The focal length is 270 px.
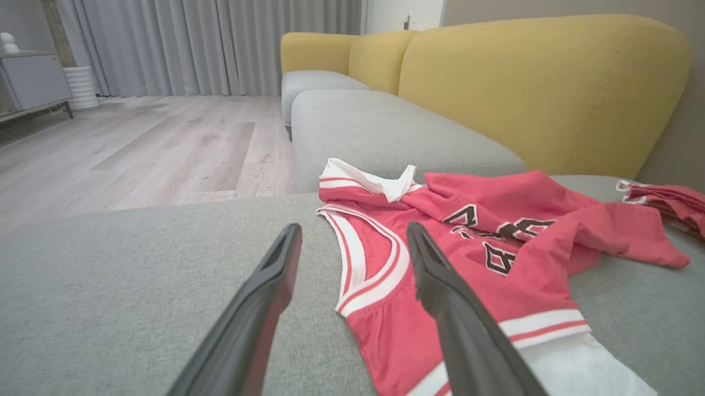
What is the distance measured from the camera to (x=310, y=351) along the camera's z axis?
174 millimetres

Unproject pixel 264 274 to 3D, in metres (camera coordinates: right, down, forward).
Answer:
(-0.026, 0.019, 0.078)

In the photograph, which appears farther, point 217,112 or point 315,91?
point 217,112

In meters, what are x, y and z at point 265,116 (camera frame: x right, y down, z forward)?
(-0.743, -0.804, 2.305)

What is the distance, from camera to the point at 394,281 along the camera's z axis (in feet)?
0.71

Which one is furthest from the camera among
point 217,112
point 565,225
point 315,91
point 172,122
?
point 217,112

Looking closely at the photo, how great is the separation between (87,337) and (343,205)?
0.25 m

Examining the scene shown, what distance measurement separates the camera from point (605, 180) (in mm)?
530

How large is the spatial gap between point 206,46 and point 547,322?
12.154 feet

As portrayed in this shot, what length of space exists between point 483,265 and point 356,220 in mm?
137

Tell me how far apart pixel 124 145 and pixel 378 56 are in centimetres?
166.1

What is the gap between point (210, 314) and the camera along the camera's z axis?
0.639 feet

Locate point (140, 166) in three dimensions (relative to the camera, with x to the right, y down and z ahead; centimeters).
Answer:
(-106.2, -21.6, 131.7)

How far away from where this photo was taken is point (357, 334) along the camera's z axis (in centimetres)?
17.9

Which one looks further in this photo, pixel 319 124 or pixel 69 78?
pixel 69 78

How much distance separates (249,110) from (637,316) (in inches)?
107.58

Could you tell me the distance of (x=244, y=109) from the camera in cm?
249.0

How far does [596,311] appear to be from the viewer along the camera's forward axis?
0.21 m

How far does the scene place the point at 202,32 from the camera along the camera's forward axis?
2805 mm

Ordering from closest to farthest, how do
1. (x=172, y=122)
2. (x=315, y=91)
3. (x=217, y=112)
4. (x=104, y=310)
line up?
1. (x=104, y=310)
2. (x=315, y=91)
3. (x=172, y=122)
4. (x=217, y=112)

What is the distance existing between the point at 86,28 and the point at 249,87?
163.7 centimetres

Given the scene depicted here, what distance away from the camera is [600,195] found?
0.41 metres

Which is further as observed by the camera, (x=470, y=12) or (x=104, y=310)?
(x=470, y=12)
